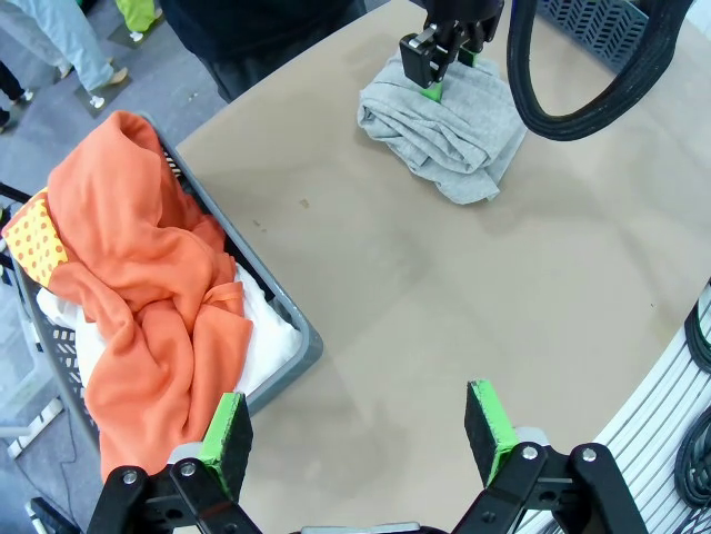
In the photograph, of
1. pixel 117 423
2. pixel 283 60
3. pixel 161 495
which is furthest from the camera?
pixel 283 60

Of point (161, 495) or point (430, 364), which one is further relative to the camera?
point (430, 364)

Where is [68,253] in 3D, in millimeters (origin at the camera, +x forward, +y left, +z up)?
(264, 230, 12)

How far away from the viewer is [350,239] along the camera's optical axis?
425mm

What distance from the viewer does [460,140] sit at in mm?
389

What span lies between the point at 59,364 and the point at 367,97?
0.418 meters

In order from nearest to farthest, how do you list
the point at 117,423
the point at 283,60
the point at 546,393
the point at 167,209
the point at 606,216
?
the point at 117,423
the point at 167,209
the point at 546,393
the point at 606,216
the point at 283,60

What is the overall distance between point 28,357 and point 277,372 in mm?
1811

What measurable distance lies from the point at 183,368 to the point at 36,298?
0.681 feet

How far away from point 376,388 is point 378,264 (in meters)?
0.127

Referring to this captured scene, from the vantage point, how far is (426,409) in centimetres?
37.5

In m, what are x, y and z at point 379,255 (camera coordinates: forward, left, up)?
(0.418, -0.026, 0.014)

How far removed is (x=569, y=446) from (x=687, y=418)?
1.093 feet

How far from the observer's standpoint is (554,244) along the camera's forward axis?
0.402 meters

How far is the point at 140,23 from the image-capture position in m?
1.700

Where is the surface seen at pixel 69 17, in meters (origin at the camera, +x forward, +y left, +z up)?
(1.152, 1.226, 1.077)

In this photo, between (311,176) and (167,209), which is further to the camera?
(311,176)

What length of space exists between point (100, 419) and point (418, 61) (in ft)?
1.315

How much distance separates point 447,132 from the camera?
1.284ft

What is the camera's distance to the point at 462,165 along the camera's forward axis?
0.394m

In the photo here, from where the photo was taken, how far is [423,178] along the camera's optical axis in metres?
0.434

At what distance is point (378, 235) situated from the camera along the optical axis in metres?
0.423

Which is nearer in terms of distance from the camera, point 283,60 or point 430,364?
point 430,364
